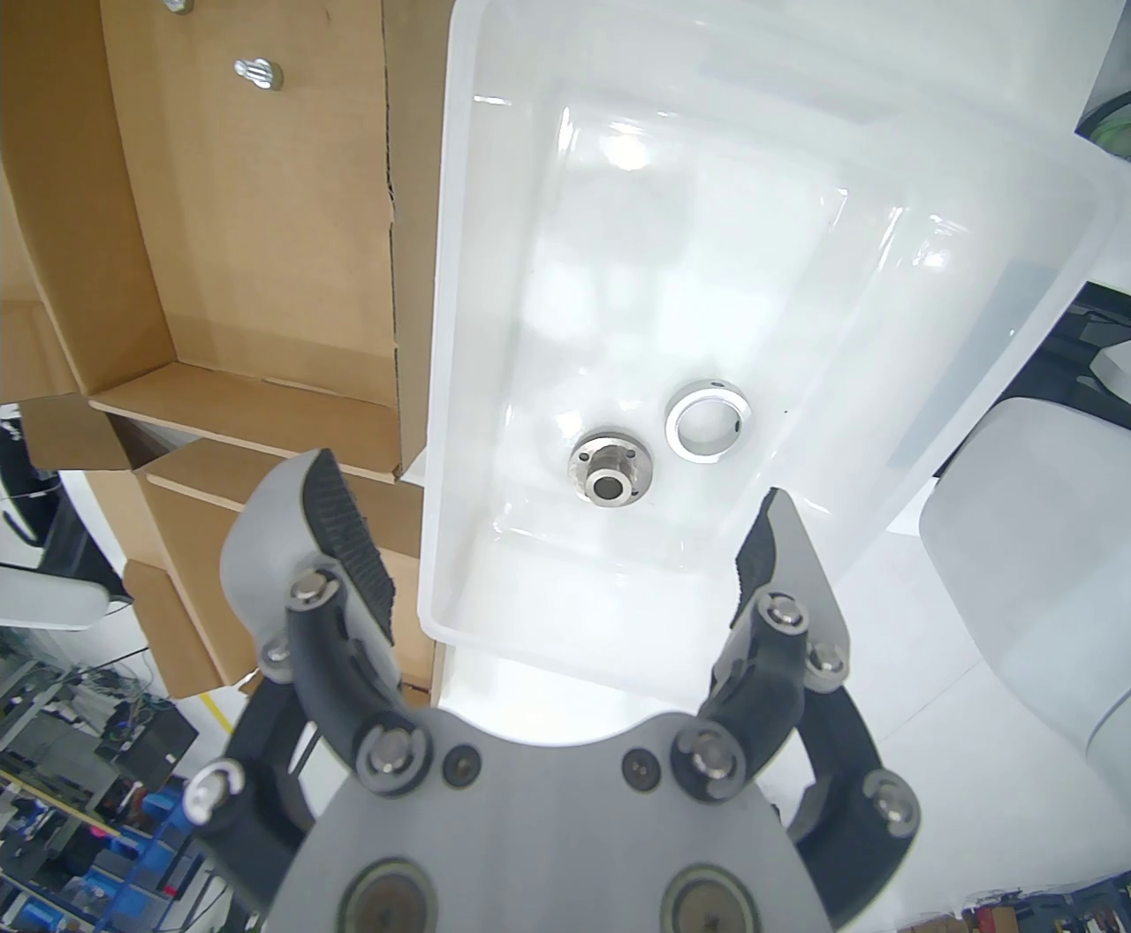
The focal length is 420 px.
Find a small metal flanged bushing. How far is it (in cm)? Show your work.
Position in the image: (611, 467)
Endpoints: (568, 469), (651, 469)
Apparent span = 651 - 568 = 83 px
Real span ≈ 5.4 cm
Depth = focal length · real span / apparent span = 420 · 5.4 / 83 = 27.3 cm
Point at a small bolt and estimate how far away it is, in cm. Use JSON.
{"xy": [712, 759], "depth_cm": 5.6}
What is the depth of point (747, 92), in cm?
17.1
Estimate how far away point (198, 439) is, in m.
0.31
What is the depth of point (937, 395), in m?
0.17
